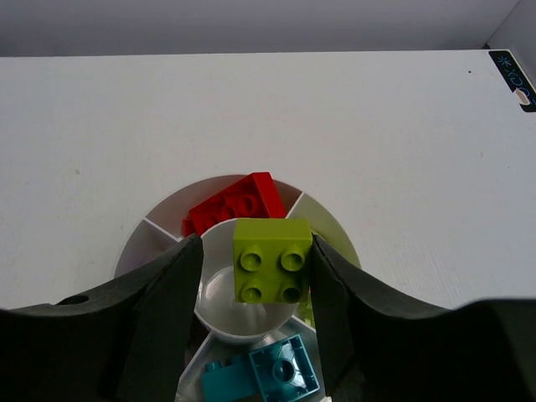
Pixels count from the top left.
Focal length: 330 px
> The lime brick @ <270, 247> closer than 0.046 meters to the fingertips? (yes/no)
Yes.
